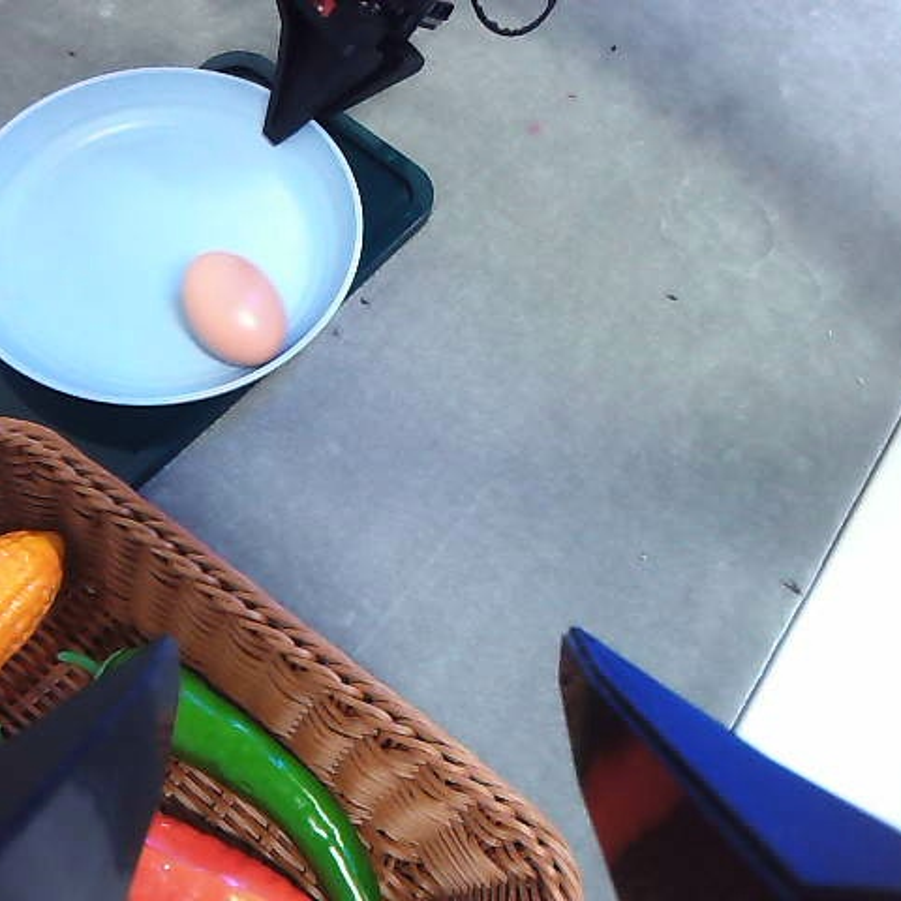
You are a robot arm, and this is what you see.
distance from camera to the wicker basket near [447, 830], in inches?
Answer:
About 12.2 in.
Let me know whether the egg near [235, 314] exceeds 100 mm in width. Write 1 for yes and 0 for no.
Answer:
0
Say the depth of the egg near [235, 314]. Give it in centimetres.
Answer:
It's roughly 40.5 cm from the lens.
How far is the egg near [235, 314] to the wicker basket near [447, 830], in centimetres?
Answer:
Best guess: 24.2 cm.
